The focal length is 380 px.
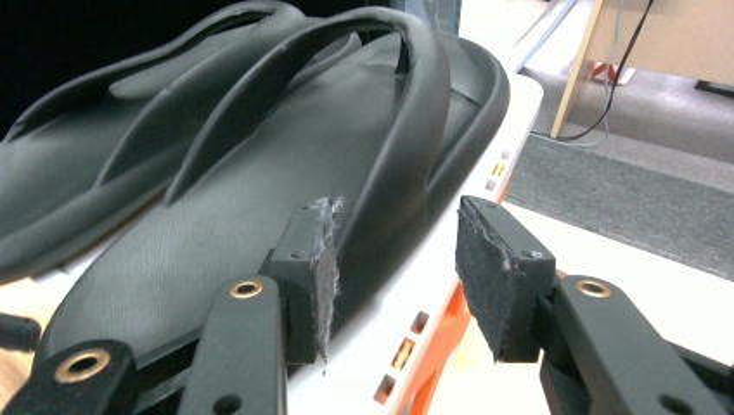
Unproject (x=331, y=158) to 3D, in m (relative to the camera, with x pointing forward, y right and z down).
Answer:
(0.199, -0.018, -0.026)

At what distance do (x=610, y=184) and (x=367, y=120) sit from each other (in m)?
1.398

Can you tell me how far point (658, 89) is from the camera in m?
1.725

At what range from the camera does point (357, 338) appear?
13.5cm

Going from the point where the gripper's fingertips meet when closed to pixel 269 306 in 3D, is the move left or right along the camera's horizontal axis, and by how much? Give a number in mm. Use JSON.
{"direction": "left", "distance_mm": 25}

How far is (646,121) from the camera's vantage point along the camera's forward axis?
5.104 ft

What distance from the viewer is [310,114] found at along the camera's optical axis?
21.8 centimetres

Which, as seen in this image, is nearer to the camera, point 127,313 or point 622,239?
point 127,313

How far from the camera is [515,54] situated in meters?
1.825

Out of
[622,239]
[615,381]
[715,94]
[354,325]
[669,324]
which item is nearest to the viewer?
[615,381]

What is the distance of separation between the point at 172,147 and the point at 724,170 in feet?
5.847

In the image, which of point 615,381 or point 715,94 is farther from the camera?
point 715,94

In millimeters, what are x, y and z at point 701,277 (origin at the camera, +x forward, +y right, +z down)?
(328, 295, 62)

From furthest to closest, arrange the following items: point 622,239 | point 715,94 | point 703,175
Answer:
point 715,94 → point 703,175 → point 622,239

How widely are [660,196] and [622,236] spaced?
256mm

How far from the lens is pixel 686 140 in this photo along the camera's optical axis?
1451mm

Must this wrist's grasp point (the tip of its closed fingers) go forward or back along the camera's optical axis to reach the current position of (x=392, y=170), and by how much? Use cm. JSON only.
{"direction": "forward", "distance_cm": 3.7}

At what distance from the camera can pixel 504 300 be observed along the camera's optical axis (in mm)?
75

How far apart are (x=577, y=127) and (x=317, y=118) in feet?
5.414

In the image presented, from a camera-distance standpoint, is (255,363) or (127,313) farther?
(127,313)

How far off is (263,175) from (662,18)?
1376 mm

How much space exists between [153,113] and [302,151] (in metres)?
0.074

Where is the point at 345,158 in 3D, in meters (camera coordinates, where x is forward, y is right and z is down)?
(0.199, -0.011, -0.026)

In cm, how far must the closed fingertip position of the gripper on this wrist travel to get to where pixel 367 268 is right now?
3.8

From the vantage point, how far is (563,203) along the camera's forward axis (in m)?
1.267

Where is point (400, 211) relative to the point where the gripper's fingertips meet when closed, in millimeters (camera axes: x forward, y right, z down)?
(43, 5, -5)

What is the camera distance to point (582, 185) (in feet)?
4.330
